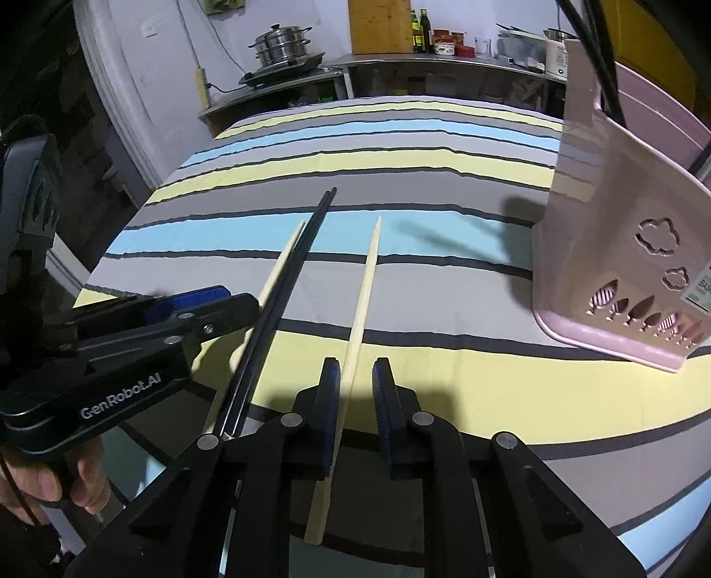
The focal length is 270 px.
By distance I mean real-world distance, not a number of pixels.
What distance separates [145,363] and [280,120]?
0.48 metres

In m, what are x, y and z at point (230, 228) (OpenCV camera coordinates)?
(-0.108, -0.061, 0.218)

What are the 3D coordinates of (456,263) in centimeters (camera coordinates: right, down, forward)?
(6.1, -2.0, 15.4)

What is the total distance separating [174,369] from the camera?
7.9 cm

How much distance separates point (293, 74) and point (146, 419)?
1249 mm

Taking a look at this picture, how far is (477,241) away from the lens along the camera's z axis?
16.1 cm

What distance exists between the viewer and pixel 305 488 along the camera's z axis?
0.10 metres

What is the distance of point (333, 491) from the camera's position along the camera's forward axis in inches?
3.77

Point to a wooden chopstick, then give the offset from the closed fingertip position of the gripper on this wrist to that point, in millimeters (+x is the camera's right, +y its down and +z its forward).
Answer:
(276, 271), offset (-52, -54, 45)

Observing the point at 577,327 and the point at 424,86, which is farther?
the point at 424,86

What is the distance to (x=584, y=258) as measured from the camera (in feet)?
0.28

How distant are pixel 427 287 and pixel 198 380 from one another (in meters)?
0.14

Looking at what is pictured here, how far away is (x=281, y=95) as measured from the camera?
3.301 ft

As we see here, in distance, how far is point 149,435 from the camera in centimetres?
11.9

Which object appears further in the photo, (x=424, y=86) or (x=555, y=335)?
(x=424, y=86)

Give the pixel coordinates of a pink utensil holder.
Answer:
[622,267]

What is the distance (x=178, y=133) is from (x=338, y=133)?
1.12 m

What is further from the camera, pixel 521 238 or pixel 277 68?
pixel 277 68

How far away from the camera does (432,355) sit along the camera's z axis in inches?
4.90
